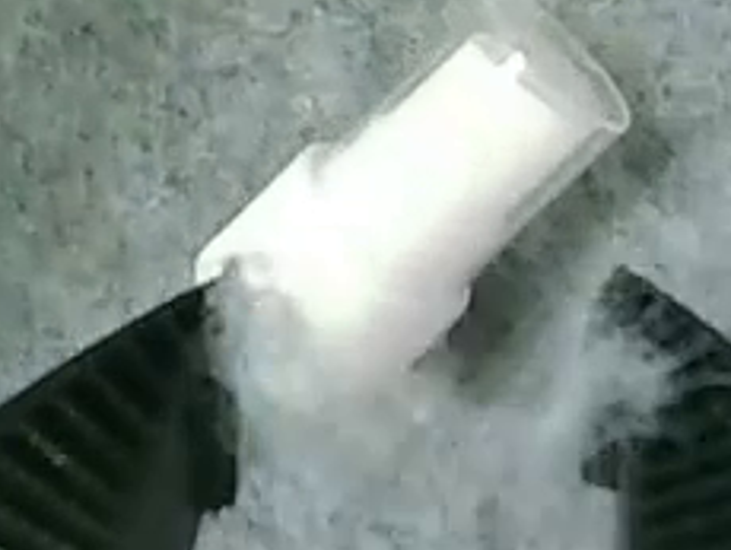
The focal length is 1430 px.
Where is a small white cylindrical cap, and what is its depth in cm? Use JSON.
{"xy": [421, 198], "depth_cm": 13.2}
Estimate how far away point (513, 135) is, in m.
0.13
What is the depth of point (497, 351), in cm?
14.9
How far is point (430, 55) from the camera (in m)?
0.15
